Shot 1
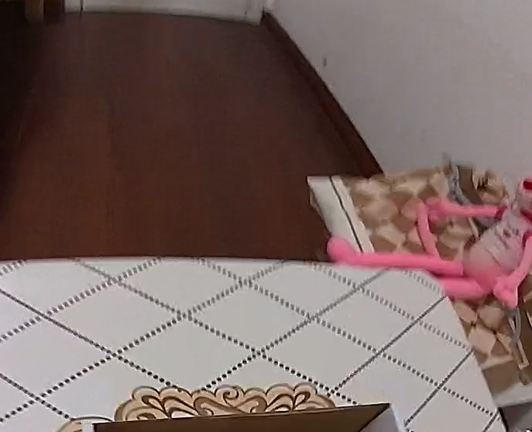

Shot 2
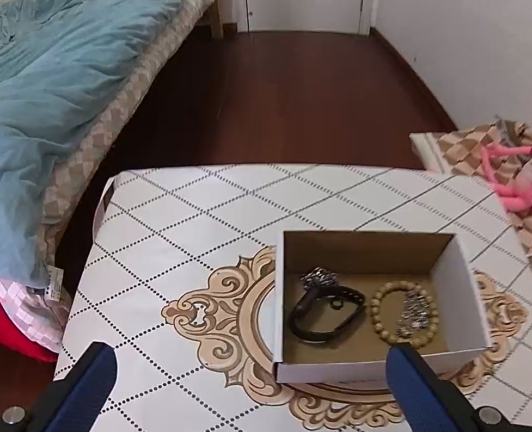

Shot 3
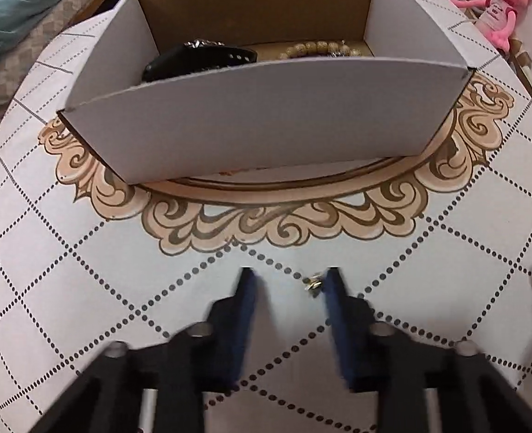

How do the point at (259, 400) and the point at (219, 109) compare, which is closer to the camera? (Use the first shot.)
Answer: The point at (259, 400) is closest.
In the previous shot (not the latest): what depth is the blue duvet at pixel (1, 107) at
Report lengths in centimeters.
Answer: Maybe 35.0 cm.
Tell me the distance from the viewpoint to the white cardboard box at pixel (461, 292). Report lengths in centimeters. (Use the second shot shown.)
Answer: That's 26.9 cm.
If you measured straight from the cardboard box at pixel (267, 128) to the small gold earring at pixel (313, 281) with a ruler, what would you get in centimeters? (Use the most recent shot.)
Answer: Estimated: 7.3 cm.
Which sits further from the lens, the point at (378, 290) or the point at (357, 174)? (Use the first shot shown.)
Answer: The farther one is the point at (357, 174).
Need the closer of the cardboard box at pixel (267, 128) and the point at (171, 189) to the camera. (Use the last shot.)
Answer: Looks like the cardboard box at pixel (267, 128).
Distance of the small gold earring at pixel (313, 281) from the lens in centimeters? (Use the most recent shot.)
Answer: Around 12.9 cm.
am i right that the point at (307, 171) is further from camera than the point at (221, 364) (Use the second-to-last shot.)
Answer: yep
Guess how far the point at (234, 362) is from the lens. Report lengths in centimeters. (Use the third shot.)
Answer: Roughly 7.5 cm.
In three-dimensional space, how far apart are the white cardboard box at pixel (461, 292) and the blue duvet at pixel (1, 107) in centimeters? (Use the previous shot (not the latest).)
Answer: Roughly 61.1 cm.
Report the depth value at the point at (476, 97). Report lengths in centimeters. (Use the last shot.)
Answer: Maybe 16.6 cm.
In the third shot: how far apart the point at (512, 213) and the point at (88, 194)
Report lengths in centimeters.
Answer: Roughly 27.2 cm in a straight line.
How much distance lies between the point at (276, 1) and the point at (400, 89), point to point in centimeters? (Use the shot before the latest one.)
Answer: Close to 109.4 cm.
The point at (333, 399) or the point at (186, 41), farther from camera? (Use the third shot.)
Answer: My answer is the point at (186, 41).
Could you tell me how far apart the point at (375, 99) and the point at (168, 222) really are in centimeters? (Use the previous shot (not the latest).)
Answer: roughly 138.5 cm
